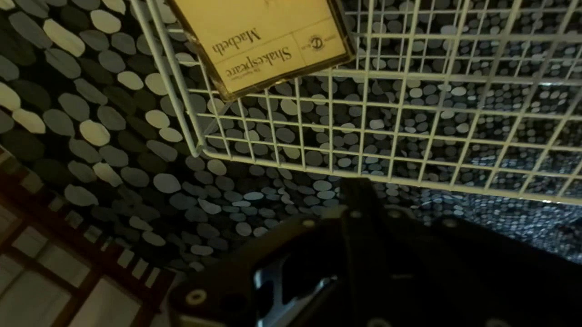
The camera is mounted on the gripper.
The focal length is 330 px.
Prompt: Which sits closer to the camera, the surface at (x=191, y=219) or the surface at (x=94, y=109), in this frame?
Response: It looks like the surface at (x=94, y=109) is nearer.

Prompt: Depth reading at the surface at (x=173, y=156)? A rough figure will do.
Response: Estimated at 89cm.

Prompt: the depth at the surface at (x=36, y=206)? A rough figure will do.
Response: Close to 111cm.

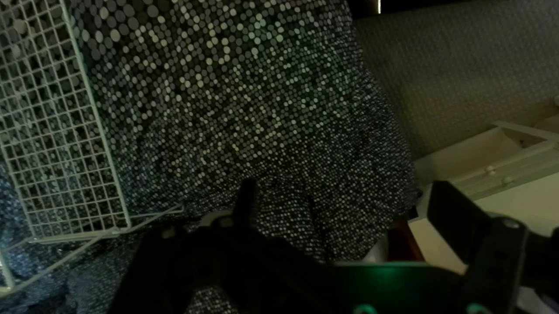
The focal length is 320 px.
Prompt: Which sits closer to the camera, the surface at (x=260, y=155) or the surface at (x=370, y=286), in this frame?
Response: It looks like the surface at (x=370, y=286) is nearer.

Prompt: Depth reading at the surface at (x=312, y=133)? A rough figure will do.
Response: Estimated at 61cm.

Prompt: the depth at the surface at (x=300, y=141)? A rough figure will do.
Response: Close to 61cm.

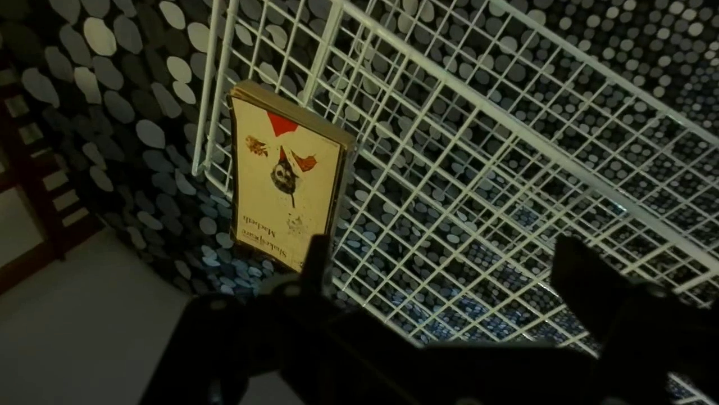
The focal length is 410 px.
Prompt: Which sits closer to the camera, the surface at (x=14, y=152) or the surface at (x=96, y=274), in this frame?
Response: It looks like the surface at (x=14, y=152) is nearer.

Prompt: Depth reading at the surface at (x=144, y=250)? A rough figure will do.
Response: Estimated at 141cm.

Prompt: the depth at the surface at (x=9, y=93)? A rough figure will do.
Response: Close to 116cm.

